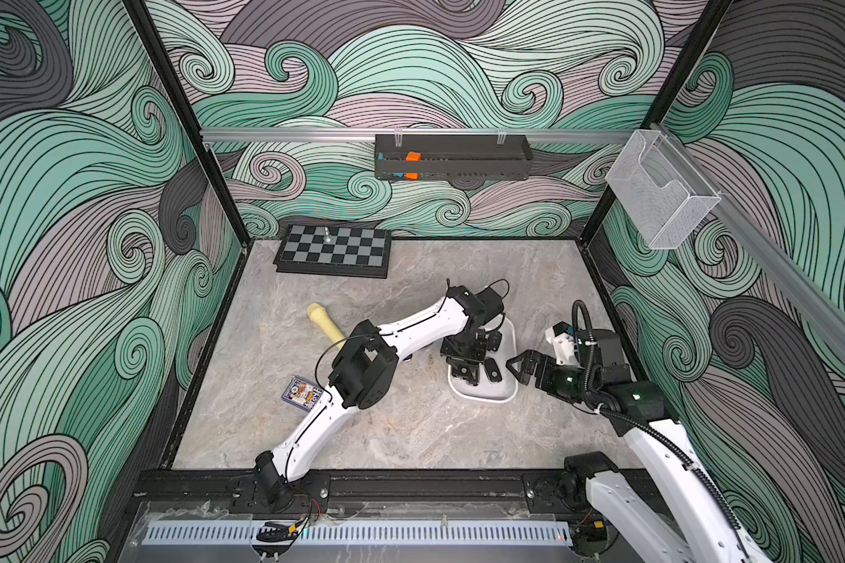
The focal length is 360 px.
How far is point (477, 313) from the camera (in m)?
0.68
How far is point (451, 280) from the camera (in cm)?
112.4
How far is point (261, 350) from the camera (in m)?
0.97
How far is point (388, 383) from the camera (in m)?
0.58
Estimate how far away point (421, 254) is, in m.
1.19
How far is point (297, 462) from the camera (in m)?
0.63
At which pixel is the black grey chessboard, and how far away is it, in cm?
(305, 248), 115.5 cm
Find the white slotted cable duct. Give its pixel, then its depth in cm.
(561, 532), 71.2 cm
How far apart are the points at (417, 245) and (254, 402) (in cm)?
67.9
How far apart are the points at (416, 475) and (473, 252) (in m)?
0.69
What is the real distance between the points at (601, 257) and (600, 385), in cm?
74.9
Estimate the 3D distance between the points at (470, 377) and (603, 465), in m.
0.32
